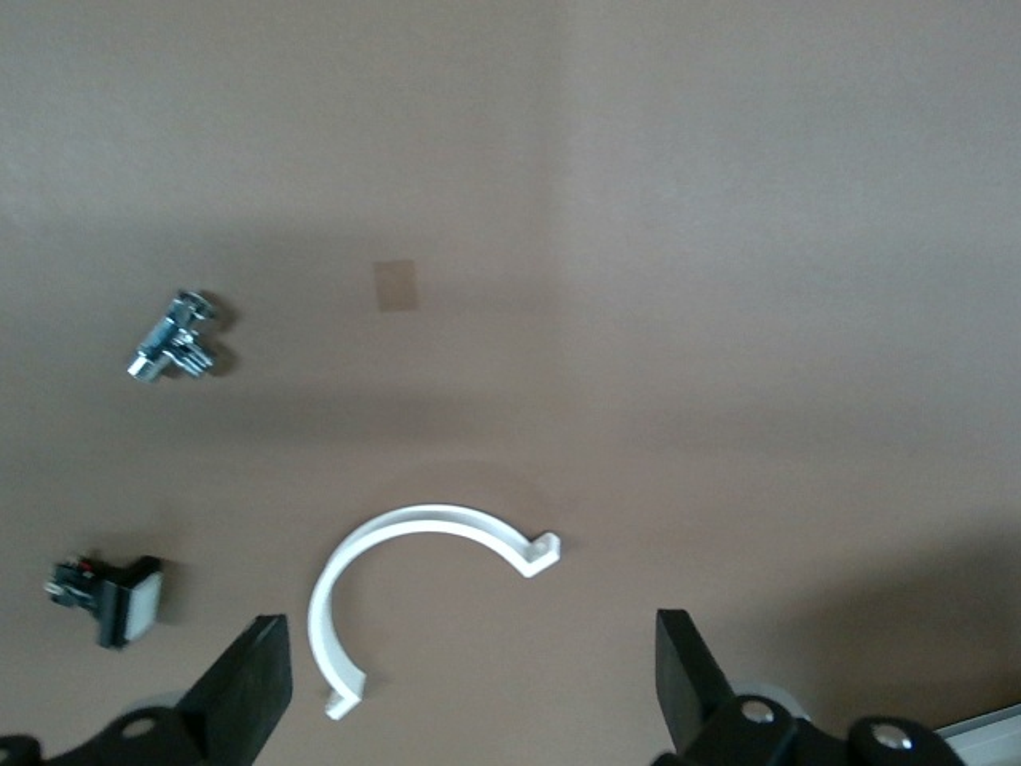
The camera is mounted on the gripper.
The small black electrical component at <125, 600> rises 3.0 centimetres from the table.
